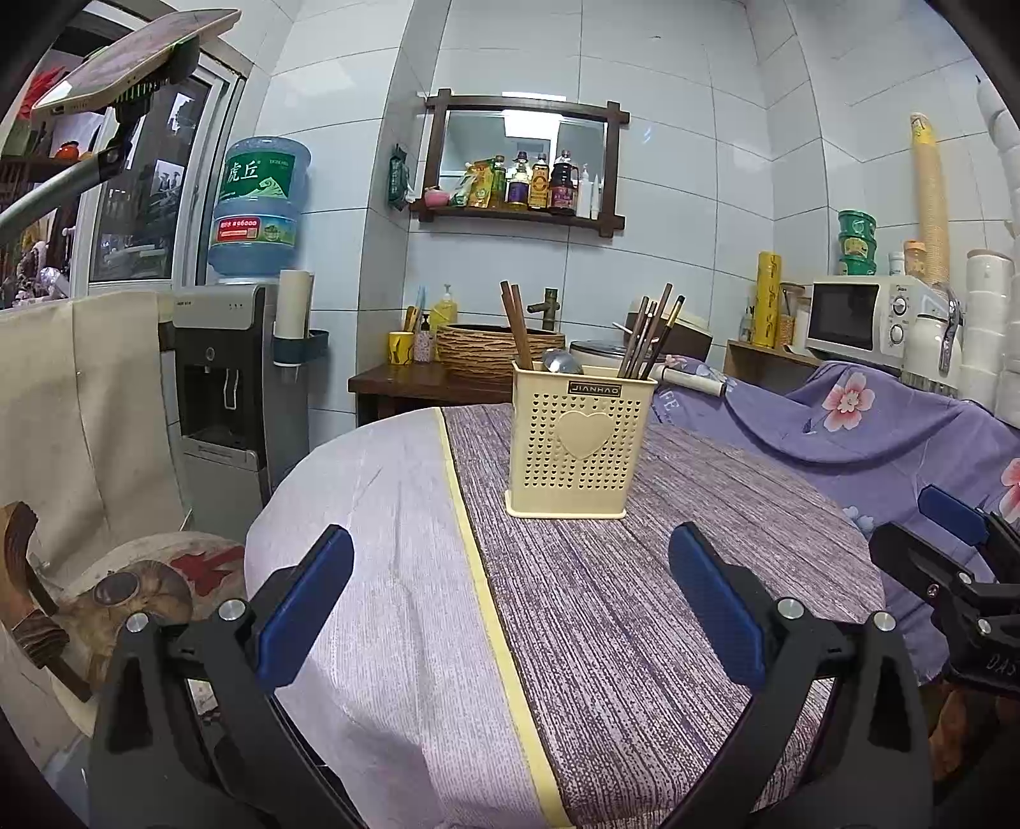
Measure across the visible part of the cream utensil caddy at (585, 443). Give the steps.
Real size ≈ 13.2 cm
Edges: (511, 438), (640, 447)
Size in pixels = √((640 − 511)² + (447 − 438)²) = 129 px
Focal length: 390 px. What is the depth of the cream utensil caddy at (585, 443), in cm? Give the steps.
Depth = focal length × real size ÷ size in pixels = 390 × 13.2 ÷ 129 = 39.9 cm
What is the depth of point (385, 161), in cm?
96.0
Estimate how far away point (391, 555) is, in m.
0.309
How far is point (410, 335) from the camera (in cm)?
125.4
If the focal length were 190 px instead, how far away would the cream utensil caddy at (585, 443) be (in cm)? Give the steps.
Depth = focal length × real size ÷ size in pixels = 190 × 13.2 ÷ 129 = 19.4 cm
